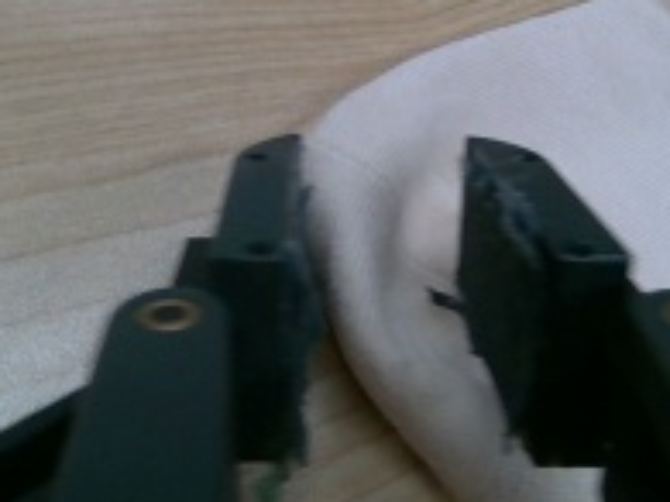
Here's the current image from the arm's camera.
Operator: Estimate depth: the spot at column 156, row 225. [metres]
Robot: 0.109
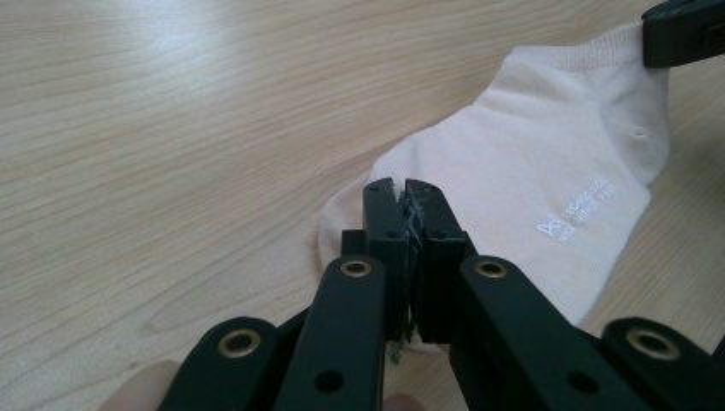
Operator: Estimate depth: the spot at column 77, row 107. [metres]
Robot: 0.152
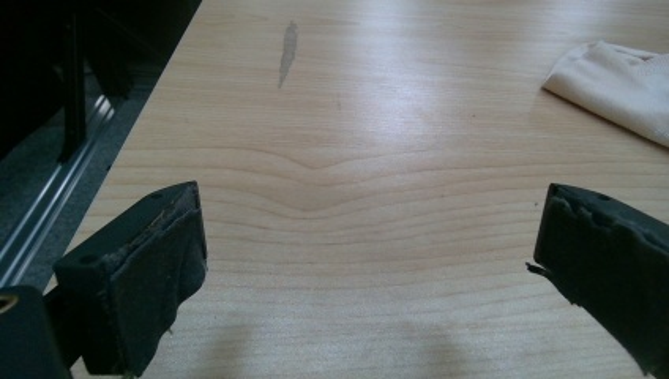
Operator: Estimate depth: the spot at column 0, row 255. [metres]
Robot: 0.753
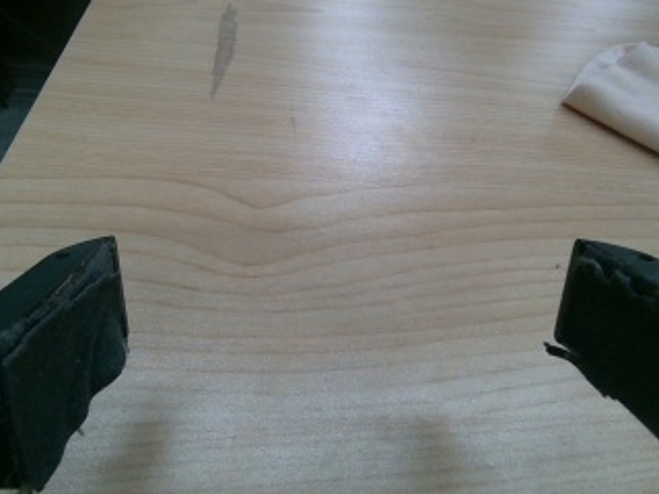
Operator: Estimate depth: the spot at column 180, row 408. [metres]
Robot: 0.108
